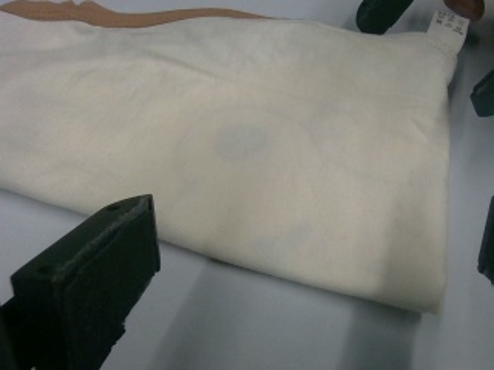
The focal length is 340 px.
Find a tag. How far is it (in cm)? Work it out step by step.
Position in the image: (448, 26)
Edges: (430, 23), (465, 37)
Apparent size = √((465 - 430)² + (37 - 23)²) = 38 px
Physical size ≈ 1.9 cm
Distance from the camera = focal length · physical size / apparent size = 340 · 1.9 / 38 = 17.0 cm
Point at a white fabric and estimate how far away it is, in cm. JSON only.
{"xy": [269, 121], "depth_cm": 15.6}
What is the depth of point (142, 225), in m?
0.08
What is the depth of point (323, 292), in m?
0.12
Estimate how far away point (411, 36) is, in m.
0.17
